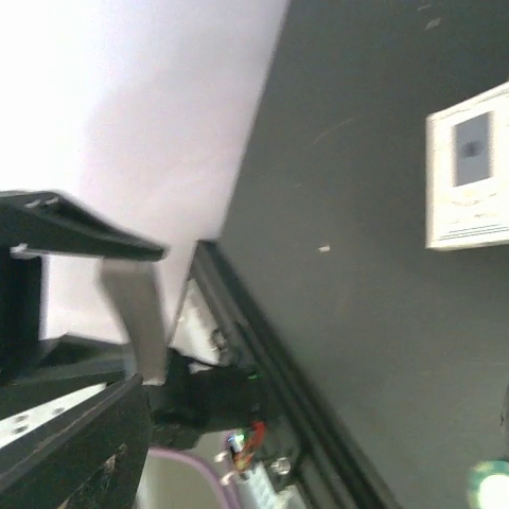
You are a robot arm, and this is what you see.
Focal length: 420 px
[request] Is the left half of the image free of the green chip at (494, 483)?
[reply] Yes
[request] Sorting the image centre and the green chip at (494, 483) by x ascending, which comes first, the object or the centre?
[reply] The centre
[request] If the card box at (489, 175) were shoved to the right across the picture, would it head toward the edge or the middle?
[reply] The edge
